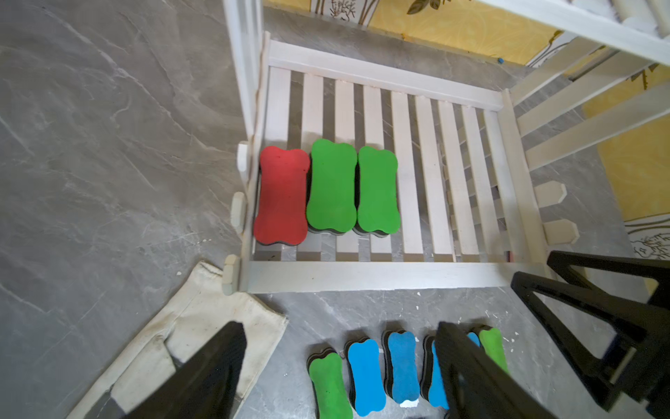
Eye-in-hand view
> Going 15 centimetres along the direction the fingers point: short of the red whiteboard eraser still? Return a boolean.
False
> Does the red whiteboard eraser appear on the left or right relative to the tool tip?
Left.
